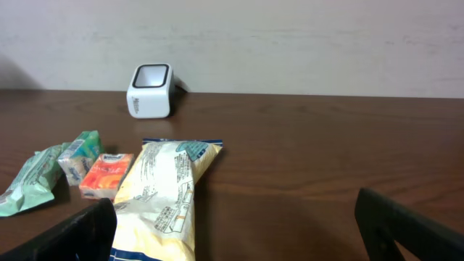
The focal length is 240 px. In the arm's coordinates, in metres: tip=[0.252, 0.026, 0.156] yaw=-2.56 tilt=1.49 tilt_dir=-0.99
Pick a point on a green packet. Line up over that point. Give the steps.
Green packet: at (27, 193)
Where the gripper would land: below the picture
Offset right in the picture: about -0.255 m
Offset up in the picture: about 0.147 m
Picture right, in the arm's axes = (cos(yaw), sin(yaw)) = (cos(-2.56), sin(-2.56)) = (-0.836, -0.549)
Picture up, in the arm's axes = (-sin(yaw), cos(yaw)) = (0.549, -0.836)
Move = offset right * picture right + offset up * picture up = -0.255 * (-0.836, -0.549) + 0.147 * (0.549, -0.836) = (0.294, 0.017) m
Target = tip + move = (0.252, 0.026) + (0.294, 0.017) = (0.546, 0.043) m
Distance to move = sqrt(0.294^2 + 0.017^2) = 0.294 m
Lined up to begin with (within 0.02 m)? 0.294 >= 0.02, so no
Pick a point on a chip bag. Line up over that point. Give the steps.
Chip bag: at (154, 200)
Where the gripper would land: below the picture
Offset right in the picture: about -0.088 m
Offset up in the picture: about 0.123 m
Picture right, in the arm's axes = (cos(yaw), sin(yaw)) = (cos(-2.56), sin(-2.56)) = (-0.836, -0.549)
Picture up, in the arm's axes = (-sin(yaw), cos(yaw)) = (0.549, -0.836)
Move = offset right * picture right + offset up * picture up = -0.088 * (-0.836, -0.549) + 0.123 * (0.549, -0.836) = (0.141, -0.055) m
Target = tip + move = (0.252, 0.026) + (0.141, -0.055) = (0.393, -0.029) m
Distance to move = sqrt(0.141^2 + (-0.055)^2) = 0.151 m
Lined up to begin with (within 0.02 m)? 0.151 >= 0.02, so no
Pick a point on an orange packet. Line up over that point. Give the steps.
Orange packet: at (98, 185)
Where the gripper would land: below the picture
Offset right in the picture: about -0.173 m
Offset up in the picture: about 0.161 m
Picture right, in the arm's axes = (cos(yaw), sin(yaw)) = (cos(-2.56), sin(-2.56)) = (-0.836, -0.549)
Picture up, in the arm's axes = (-sin(yaw), cos(yaw)) = (0.549, -0.836)
Move = offset right * picture right + offset up * picture up = -0.173 * (-0.836, -0.549) + 0.161 * (0.549, -0.836) = (0.233, -0.040) m
Target = tip + move = (0.252, 0.026) + (0.233, -0.040) = (0.485, -0.014) m
Distance to move = sqrt(0.233^2 + (-0.040)^2) = 0.236 m
Lined up to begin with (within 0.02 m)? 0.236 >= 0.02, so no
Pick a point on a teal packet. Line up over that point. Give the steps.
Teal packet: at (77, 158)
Where the gripper would land: below the picture
Offset right in the picture: about -0.213 m
Offset up in the picture: about 0.194 m
Picture right, in the arm's axes = (cos(yaw), sin(yaw)) = (cos(-2.56), sin(-2.56)) = (-0.836, -0.549)
Picture up, in the arm's axes = (-sin(yaw), cos(yaw)) = (0.549, -0.836)
Move = offset right * picture right + offset up * picture up = -0.213 * (-0.836, -0.549) + 0.194 * (0.549, -0.836) = (0.285, -0.045) m
Target = tip + move = (0.252, 0.026) + (0.285, -0.045) = (0.537, -0.019) m
Distance to move = sqrt(0.285^2 + (-0.045)^2) = 0.289 m
Lined up to begin with (within 0.02 m)? 0.289 >= 0.02, so no
